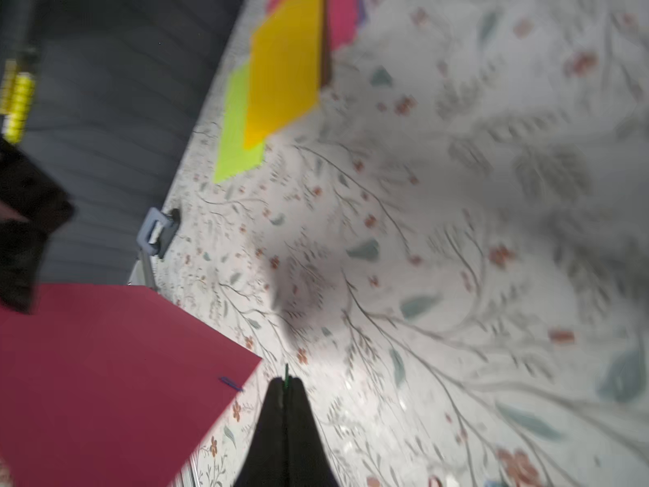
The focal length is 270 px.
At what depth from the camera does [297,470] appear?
6.0cm

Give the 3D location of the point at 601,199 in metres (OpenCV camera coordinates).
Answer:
(0.142, -0.022, 0.163)

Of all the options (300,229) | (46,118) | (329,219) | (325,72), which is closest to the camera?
(329,219)

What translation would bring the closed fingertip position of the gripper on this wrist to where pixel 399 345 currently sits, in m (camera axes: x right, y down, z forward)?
(0.066, 0.021, 0.117)

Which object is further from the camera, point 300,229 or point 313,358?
point 300,229

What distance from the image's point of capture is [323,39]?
1.126 ft

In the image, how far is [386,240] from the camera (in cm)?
23.5

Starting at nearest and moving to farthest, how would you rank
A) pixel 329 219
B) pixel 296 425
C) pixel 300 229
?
pixel 296 425 < pixel 329 219 < pixel 300 229

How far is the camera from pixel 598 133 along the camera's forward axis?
169mm

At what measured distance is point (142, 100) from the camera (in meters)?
0.56

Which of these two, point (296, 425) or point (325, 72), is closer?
point (296, 425)

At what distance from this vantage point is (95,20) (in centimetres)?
45.4

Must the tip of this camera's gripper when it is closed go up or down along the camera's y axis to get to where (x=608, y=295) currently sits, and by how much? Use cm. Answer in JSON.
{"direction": "up", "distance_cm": 2.6}

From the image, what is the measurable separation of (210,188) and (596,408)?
501 millimetres

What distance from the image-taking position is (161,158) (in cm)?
63.6

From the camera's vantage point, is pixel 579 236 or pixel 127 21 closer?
pixel 579 236

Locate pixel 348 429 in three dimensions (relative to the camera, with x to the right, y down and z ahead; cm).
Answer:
(1.8, 13.8, 22.4)

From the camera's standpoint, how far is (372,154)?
261 mm

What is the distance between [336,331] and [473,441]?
0.367 feet

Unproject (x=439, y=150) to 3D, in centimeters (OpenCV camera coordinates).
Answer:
(8.6, -6.6, 22.2)

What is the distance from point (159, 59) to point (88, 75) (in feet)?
0.46

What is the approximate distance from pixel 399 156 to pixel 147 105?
2.002 ft

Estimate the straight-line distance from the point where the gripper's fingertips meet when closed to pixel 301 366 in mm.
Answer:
182

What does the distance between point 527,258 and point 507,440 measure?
9.5 centimetres

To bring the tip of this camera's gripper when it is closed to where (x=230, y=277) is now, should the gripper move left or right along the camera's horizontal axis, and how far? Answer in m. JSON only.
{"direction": "left", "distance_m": 0.125}

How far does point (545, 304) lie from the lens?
16.8 cm
